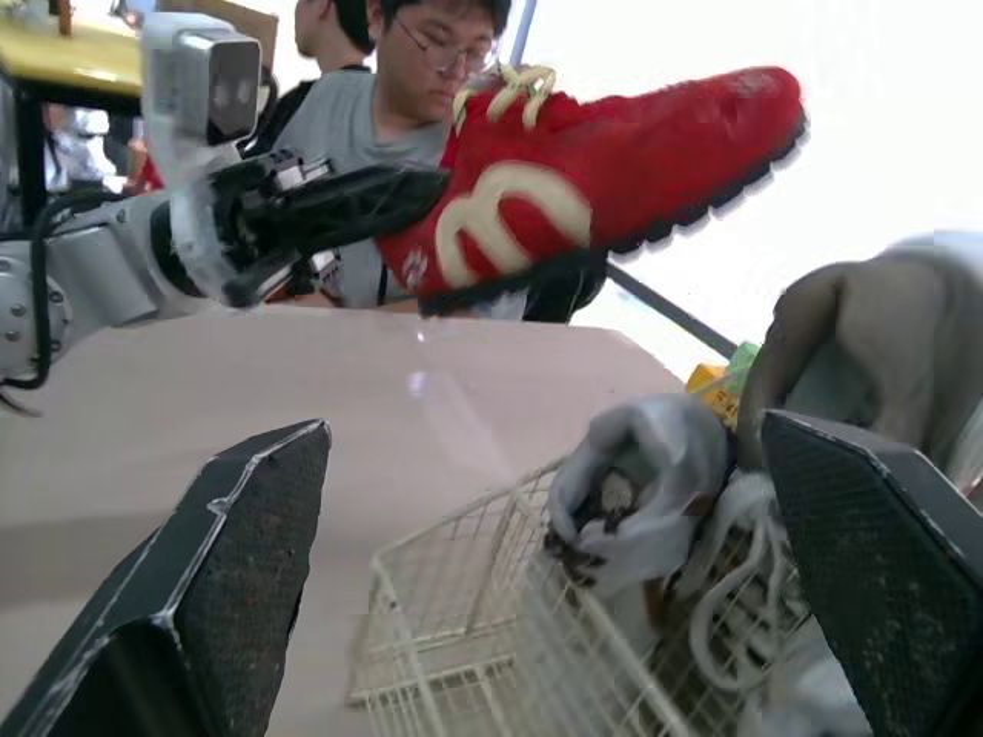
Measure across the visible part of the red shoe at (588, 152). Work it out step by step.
Physical span ≈ 13.9 cm
Edge pixels: (438, 204), (796, 81)
Span in pixels = √((796 - 438)² + (204 - 81)²) = 379 px
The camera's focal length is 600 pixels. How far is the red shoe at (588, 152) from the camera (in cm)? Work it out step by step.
Depth = focal length × physical span / span in pixels = 600 × 13.9 / 379 = 22.0 cm
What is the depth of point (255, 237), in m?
0.28
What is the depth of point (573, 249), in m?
0.23
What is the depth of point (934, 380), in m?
0.20
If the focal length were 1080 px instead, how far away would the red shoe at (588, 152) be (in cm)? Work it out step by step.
Depth = focal length × physical span / span in pixels = 1080 × 13.9 / 379 = 39.6 cm
